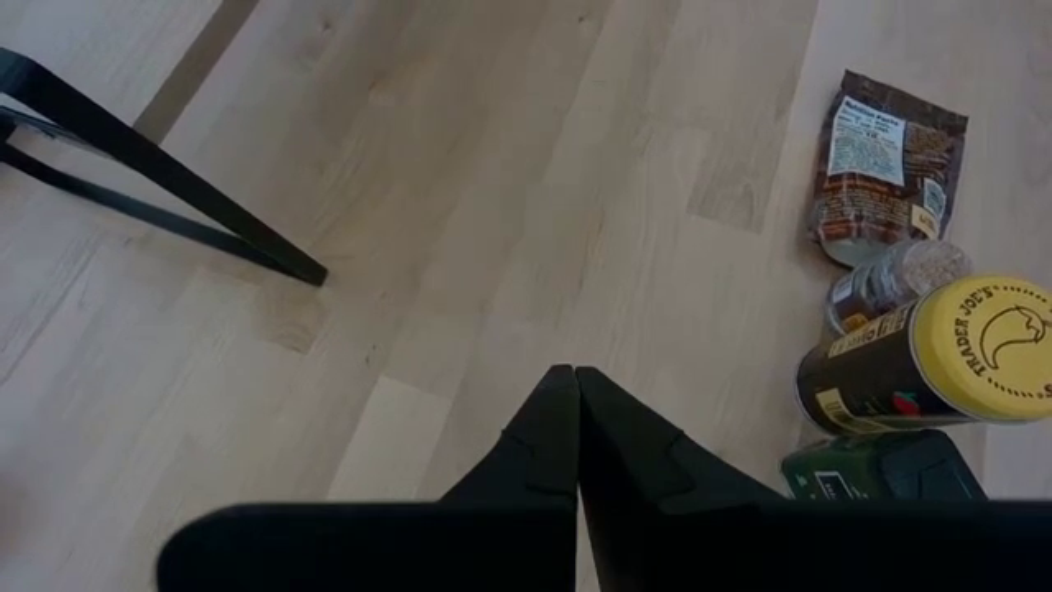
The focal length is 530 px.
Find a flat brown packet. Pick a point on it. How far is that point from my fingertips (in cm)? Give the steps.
Where the fingertips would meet: pixel (579, 394), depth: about 11.0 cm
Flat brown packet: pixel (890, 165), depth: about 29.7 cm
Forward = object depth - fingertip depth = 29.7 - 11.0 = 18.7 cm
Right of the fingertips: about 19.3 cm
Down from the fingertips: about -9.6 cm
Distance = sqrt(forward^2 + right^2 + down^2) = sqrt(18.7^2 + 19.3^2 + (-9.6)^2) = 28.5 cm
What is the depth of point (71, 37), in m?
0.177
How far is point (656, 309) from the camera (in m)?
0.291
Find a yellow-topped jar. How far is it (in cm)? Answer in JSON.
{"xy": [937, 356], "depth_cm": 17.3}
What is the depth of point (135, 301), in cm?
30.6
